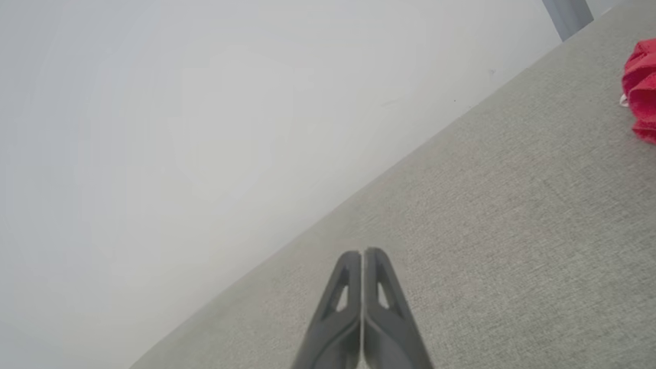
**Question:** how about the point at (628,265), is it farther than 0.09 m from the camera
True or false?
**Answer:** True

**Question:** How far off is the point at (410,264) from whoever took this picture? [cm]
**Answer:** ~28.0 cm

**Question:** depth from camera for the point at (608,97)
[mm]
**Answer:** ~251 mm

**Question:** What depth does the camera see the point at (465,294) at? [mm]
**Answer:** ~225 mm

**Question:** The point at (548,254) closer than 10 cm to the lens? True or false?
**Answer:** False

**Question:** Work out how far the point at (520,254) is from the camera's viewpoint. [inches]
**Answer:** ~8.5 in

